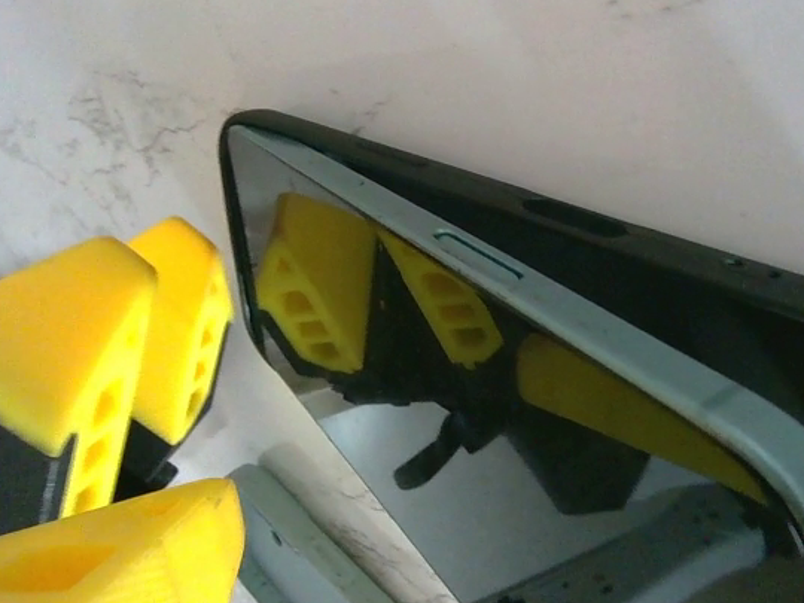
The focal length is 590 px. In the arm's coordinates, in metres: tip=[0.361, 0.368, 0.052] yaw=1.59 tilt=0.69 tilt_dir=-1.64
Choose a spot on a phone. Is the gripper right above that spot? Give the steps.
Phone: pixel (426, 419)
Going straight down, the gripper lands at: (514, 465)
Gap right in the image ≈ -0.024 m
Gap up in the image ≈ -0.002 m
Image right, in the arm's axes = (cos(yaw), sin(yaw)) = (cos(1.59), sin(1.59)) = (-0.019, 1.000)
Image up, in the arm's axes = (-sin(yaw), cos(yaw)) = (-1.000, -0.019)
Move = gap right * image right + gap up * image up = -0.024 * (-0.019, 1.000) + (-0.002) * (-1.000, -0.019) = (0.002, -0.024) m
New position = tip + move = (0.361, 0.368) + (0.002, -0.024) = (0.363, 0.344) m
Length of the move = sqrt(0.002^2 + (-0.024)^2) = 0.024 m
Lined up (within 0.02 m)? 0.024 >= 0.02, so no
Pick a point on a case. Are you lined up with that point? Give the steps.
Case: pixel (693, 285)
Going straight down, the gripper lands at: (514, 465)
Gap right in the image ≈ 0.023 m
Gap up in the image ≈ 0.038 m
Image right, in the arm's axes = (cos(yaw), sin(yaw)) = (cos(1.59), sin(1.59)) = (-0.019, 1.000)
Image up, in the arm's axes = (-sin(yaw), cos(yaw)) = (-1.000, -0.019)
Move = gap right * image right + gap up * image up = 0.023 * (-0.019, 1.000) + 0.038 * (-1.000, -0.019) = (-0.038, 0.022) m
New position = tip + move = (0.361, 0.368) + (-0.038, 0.022) = (0.323, 0.390) m
Length of the move = sqrt((-0.038)^2 + 0.022^2) = 0.044 m
Lined up (within 0.02 m)? 0.044 >= 0.02, so no
